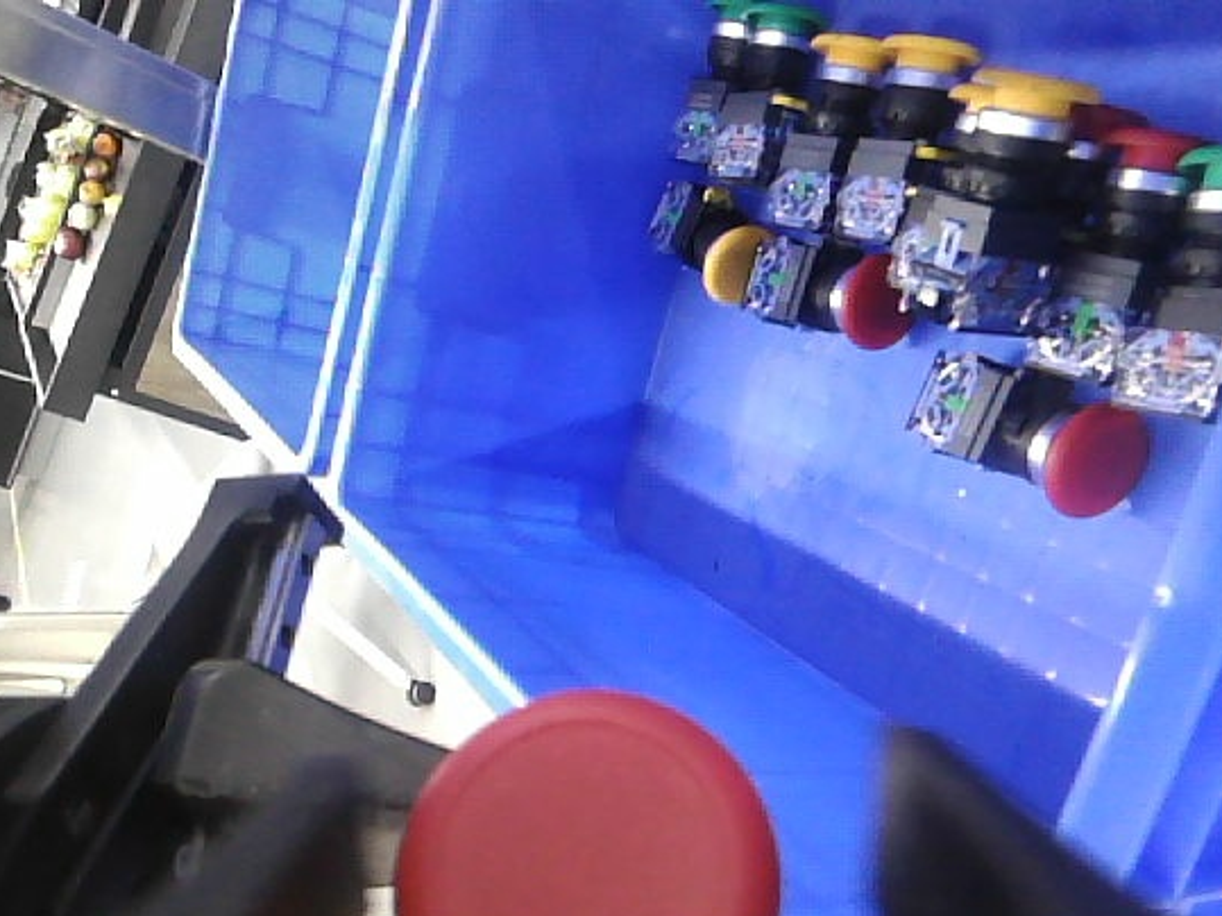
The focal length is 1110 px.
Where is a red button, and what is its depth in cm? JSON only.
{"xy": [590, 860], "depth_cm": 8.7}
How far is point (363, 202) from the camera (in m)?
0.510
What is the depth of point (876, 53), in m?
0.428
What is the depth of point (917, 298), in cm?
40.4
